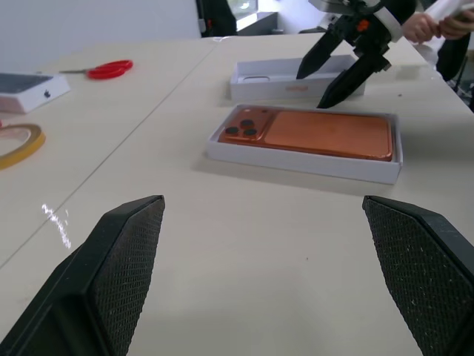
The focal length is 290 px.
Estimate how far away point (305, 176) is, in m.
0.268
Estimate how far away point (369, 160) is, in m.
0.244
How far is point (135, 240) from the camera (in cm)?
7.7
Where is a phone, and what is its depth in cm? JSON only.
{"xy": [316, 133], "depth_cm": 28.5}
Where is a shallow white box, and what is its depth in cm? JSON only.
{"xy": [361, 170], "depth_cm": 25.1}
